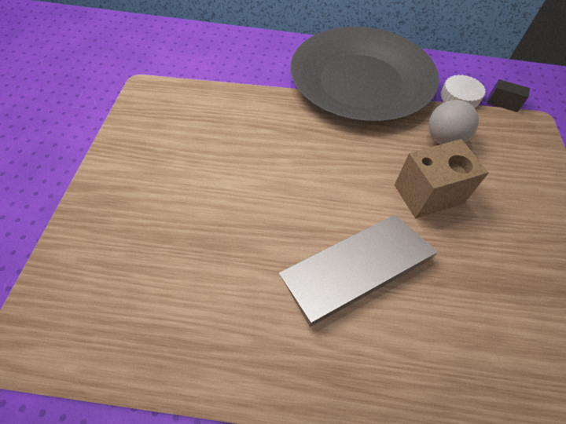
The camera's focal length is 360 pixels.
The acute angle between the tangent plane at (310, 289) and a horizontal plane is 16°.
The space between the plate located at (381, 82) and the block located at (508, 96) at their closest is 7.5 centimetres.
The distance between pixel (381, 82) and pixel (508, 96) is 17.1 centimetres.
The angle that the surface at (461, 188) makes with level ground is 90°.
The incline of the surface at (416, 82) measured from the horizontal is 25°.
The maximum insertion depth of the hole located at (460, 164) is 1.4 centimetres.
